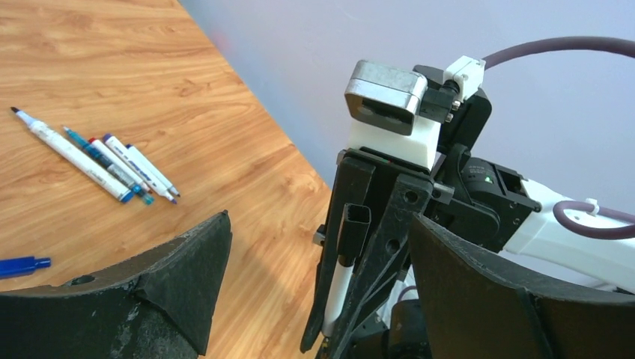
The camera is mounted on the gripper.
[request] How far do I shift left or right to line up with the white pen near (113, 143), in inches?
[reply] Roughly 9.6 inches left.
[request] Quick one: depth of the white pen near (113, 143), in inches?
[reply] It's 14.7 inches away.
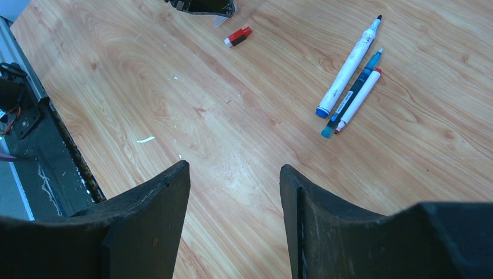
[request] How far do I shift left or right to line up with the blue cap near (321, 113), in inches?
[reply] Roughly 3.7 inches right.
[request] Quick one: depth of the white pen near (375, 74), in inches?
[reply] It's 10.9 inches away.
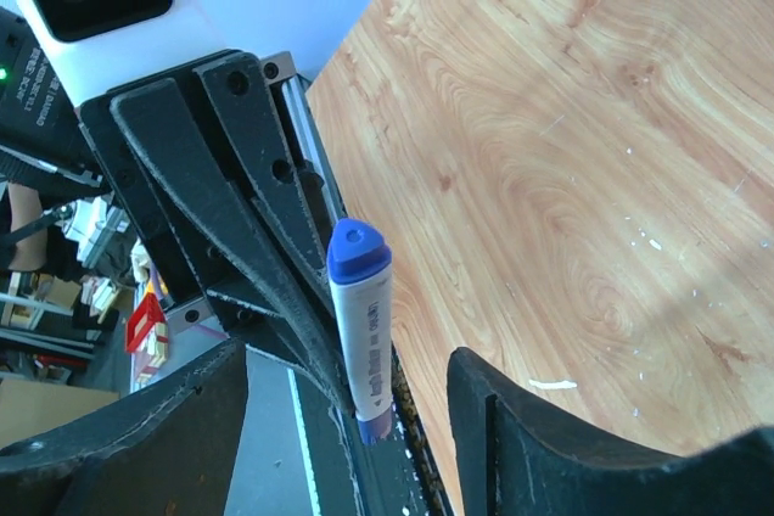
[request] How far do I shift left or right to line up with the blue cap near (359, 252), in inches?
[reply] Roughly 0.2 inches right.
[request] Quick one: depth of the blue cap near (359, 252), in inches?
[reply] It's 3.9 inches away.
